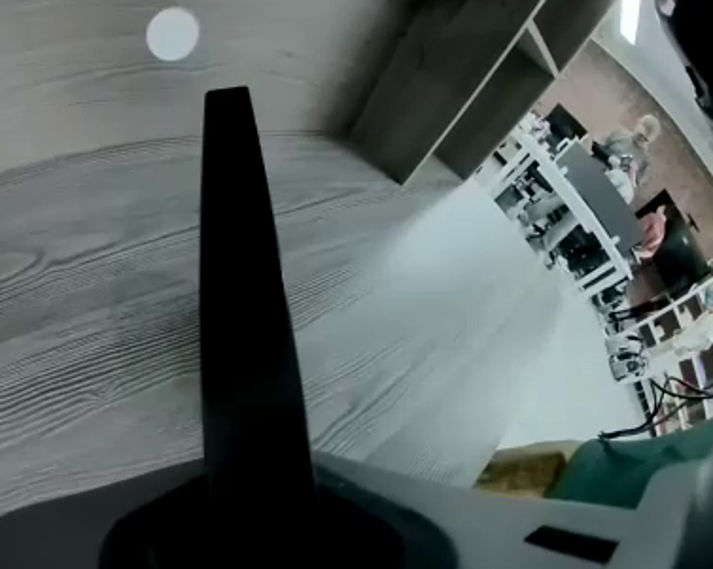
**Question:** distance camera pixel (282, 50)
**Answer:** 27.3 centimetres

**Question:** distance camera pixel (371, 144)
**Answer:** 45.1 centimetres

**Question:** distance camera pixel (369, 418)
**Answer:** 21.0 centimetres

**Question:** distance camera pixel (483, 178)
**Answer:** 293.1 centimetres

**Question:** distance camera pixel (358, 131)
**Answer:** 45.6 centimetres

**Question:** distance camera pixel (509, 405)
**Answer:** 31.0 centimetres

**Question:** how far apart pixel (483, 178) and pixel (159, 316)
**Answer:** 330.6 centimetres

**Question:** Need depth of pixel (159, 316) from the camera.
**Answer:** 16.3 centimetres

